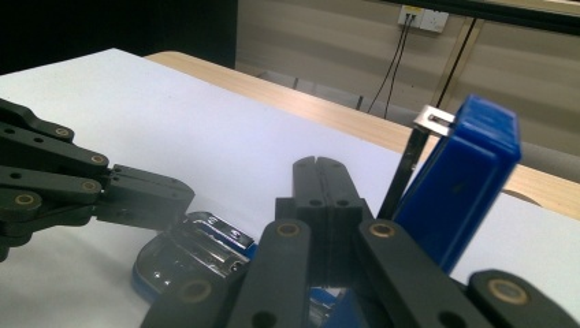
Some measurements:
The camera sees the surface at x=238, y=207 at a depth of 21.4 cm.
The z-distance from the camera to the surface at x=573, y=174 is 113.6 cm.
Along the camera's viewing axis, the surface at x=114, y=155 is 24.8 cm out.
